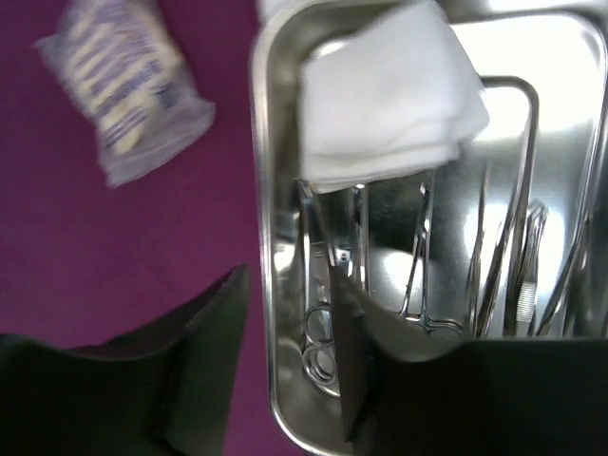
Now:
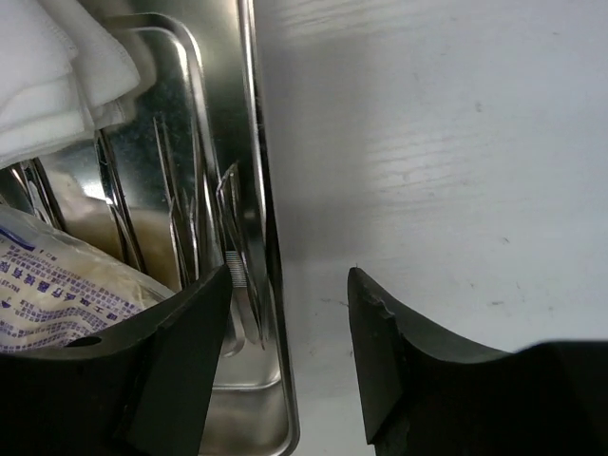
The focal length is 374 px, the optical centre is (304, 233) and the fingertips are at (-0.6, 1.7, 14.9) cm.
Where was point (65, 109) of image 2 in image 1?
[441, 142]
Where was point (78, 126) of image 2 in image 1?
[444, 157]
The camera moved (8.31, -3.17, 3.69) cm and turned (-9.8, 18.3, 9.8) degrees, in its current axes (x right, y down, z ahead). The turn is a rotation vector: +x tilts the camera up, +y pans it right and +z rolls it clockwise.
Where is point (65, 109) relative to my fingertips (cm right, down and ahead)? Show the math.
Match in image 1: (441, 142)
Lens distortion: small
Corrected for the turn = (441, 142) rotated by (9.8, -18.3, -9.8) degrees = (298, 65)
Parallax in x = 298 - 65 = 233 px
Pixels from centre = 298 - 304 = -6 px
Depth = (focal length * move right - pixels from centre * move ahead) / parallax = (374 * 8.31 - (-6) * 3.69) / 233 = (3107.94 - (-22.14)) / 233 = 3130.08 / 233 = 13.4 cm
Right of the camera = (x - centre x) * depth / focal length = (65 - 304) * 13.4 / 374 = -8.6 cm
Down from the camera = (y - centre y) * depth / focal length = (109 - 233) * 13.4 / 374 = -4.4 cm
From the fingertips = (right, down, depth) - fingertips = (-8.6, -4.4, 13.4) - (-0.6, 1.7, 14.9) = (-8.0, -6.1, -1.5) cm
If I closed now, would that point be between the fingertips? no
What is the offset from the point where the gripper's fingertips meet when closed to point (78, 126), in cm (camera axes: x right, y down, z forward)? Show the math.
Match in image 1: (444, 157)
Lens distortion: small
Corrected for the turn = (444, 157) rotated by (9.8, -18.3, -9.8) degrees = (303, 81)
Parallax in x = 303 - 78 = 225 px
Pixels from centre = 303 - 304 = -1 px
Depth = (focal length * move right - pixels from centre * move ahead) / parallax = (374 * 8.31 - (-1) * 3.69) / 225 = (3107.94 - (-3.69)) / 225 = 3111.63 / 225 = 13.8 cm
Right of the camera ≈ -8.5 cm
Down from the camera ≈ -4.0 cm
From the fingertips = (right, down, depth) - fingertips = (-8.5, -4.0, 13.8) - (-0.6, 1.7, 14.9) = (-7.9, -5.7, -1.1) cm
If I closed now, would that point be between the fingertips? no
